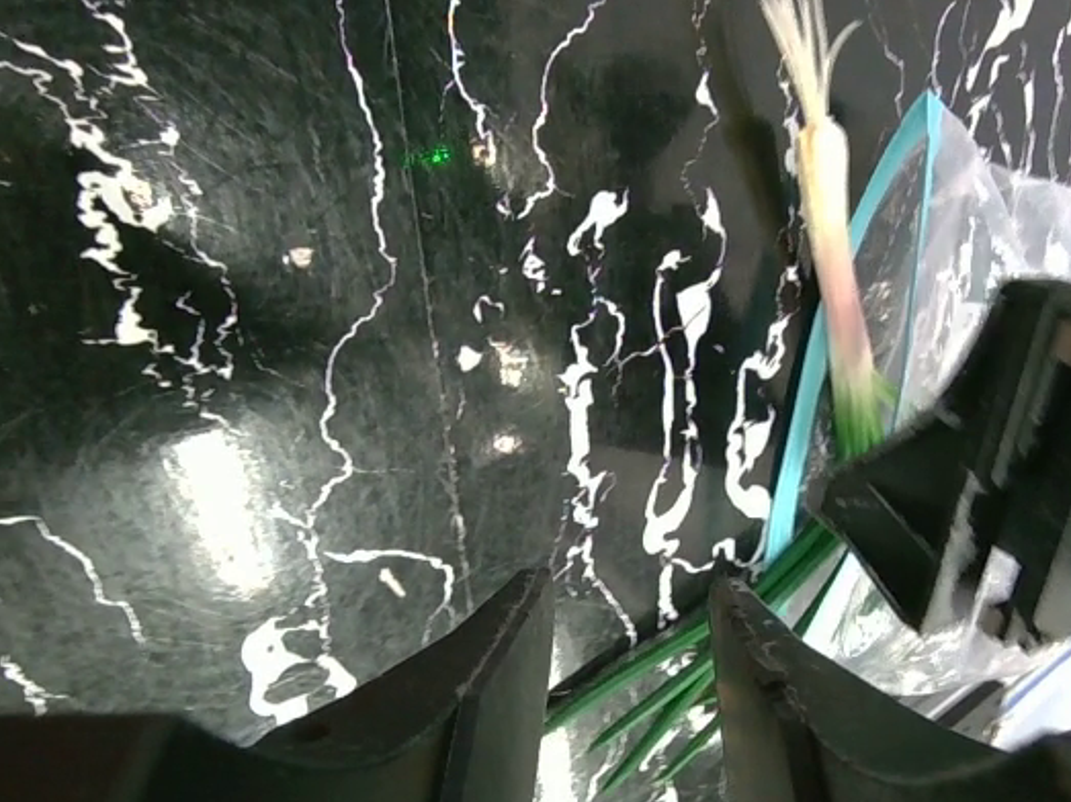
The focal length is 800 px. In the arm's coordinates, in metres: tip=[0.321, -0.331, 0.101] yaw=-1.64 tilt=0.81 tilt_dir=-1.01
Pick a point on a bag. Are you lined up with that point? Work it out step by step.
Bag: pixel (967, 219)
Where the gripper would land, going straight down: (418, 457)
Error right in the image ≈ 0.249 m
Error up in the image ≈ 0.047 m
Image right, in the arm's axes = (cos(yaw), sin(yaw)) = (cos(-1.64), sin(-1.64)) = (-0.069, -0.998)
Image up, in the arm's axes = (-sin(yaw), cos(yaw)) = (0.998, -0.069)
Move = error right × image right + error up × image up = 0.249 × (-0.069, -0.998) + 0.047 × (0.998, -0.069) = (0.030, -0.252) m
New position = tip + move = (0.321, -0.331) + (0.030, -0.252) = (0.351, -0.583) m
Length of the move = √(0.030² + (-0.252)²) = 0.254 m
Lined up (within 0.02 m)? 0.254 ≥ 0.02, so no
